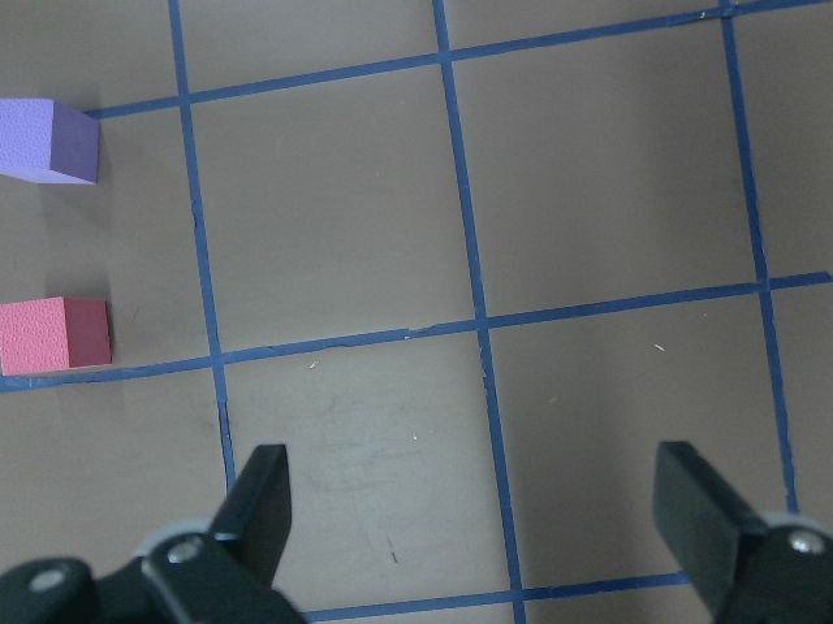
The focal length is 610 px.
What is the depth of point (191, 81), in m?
0.552
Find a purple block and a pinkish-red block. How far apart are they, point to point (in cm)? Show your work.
Purple block: pixel (47, 139), depth ≈ 49.7 cm
Pinkish-red block: pixel (59, 332), depth ≈ 49.8 cm
Offset in the image plane ≈ 15.8 cm
Depth offset = 49.8 − 49.7 = 0.1 cm
Distance = √(offset in the image plane² + depth offset²) = √(15.8² + 0.1²) = 15.8 cm
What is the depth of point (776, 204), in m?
0.514
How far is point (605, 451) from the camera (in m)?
0.521
